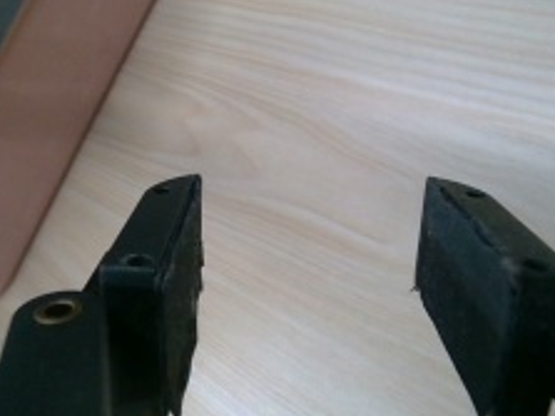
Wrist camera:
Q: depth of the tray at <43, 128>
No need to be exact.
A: 30 cm
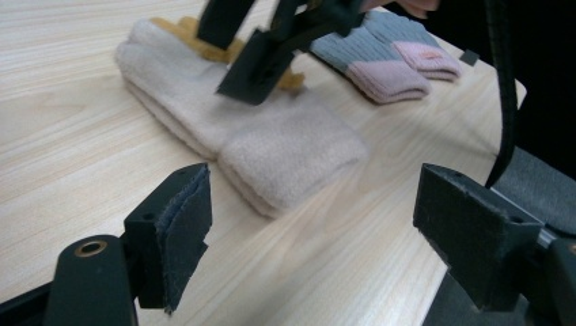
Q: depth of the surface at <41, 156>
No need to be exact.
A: 16 cm
